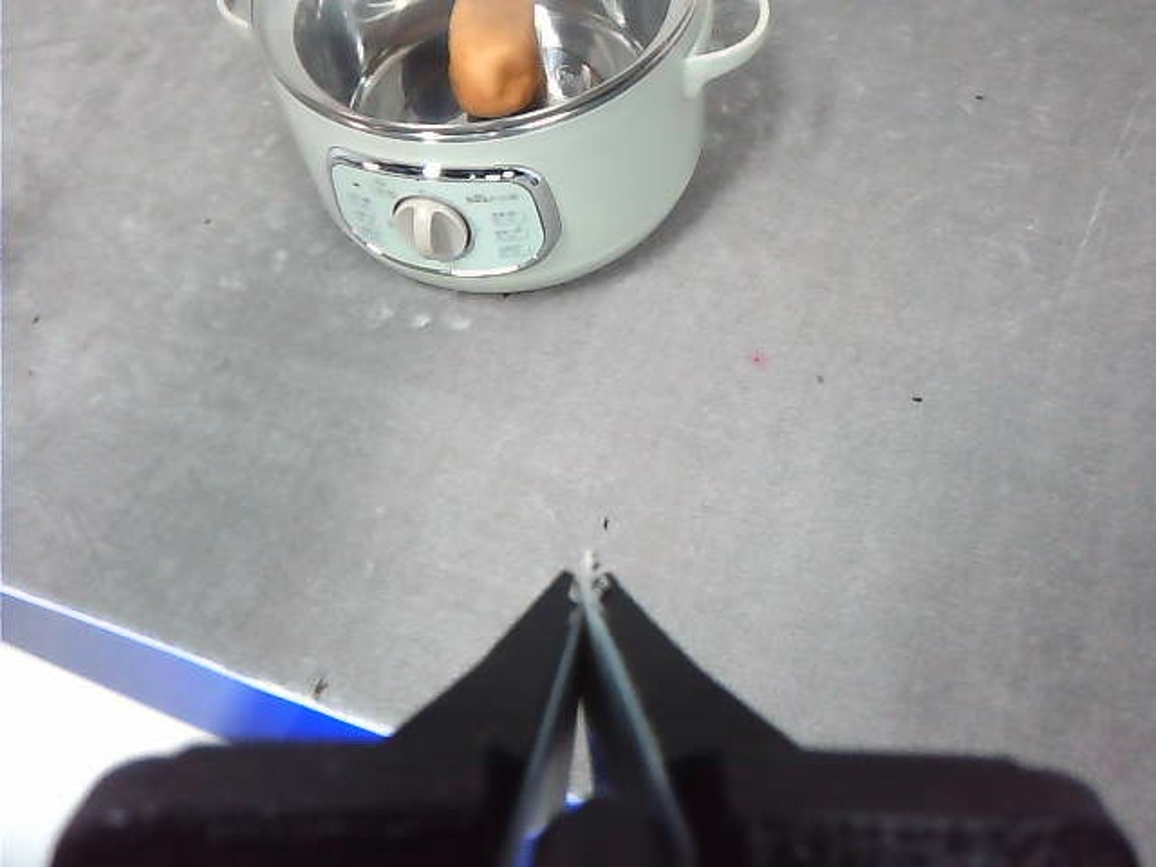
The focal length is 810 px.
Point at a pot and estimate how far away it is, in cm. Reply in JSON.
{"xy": [528, 199], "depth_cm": 41.0}
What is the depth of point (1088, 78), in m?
0.55
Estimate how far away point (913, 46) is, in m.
0.58
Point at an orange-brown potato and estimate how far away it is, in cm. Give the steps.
Position in the image: (495, 62)
Edge pixels: (450, 58), (539, 58)
Apparent span = 539 - 450 = 89 px
Real span: about 5.1 cm
Distance = focal length * real span / apparent span = 810 * 5.1 / 89 = 46.4 cm
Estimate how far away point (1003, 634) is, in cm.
39.0
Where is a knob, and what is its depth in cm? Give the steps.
Position in the image: (430, 226)
Edge pixels: (404, 198), (462, 256)
Apparent span = sqrt((462 - 404)^2 + (256 - 198)^2) = 82 px
Real span: about 4.1 cm
Distance = focal length * real span / apparent span = 810 * 4.1 / 82 = 40.5 cm
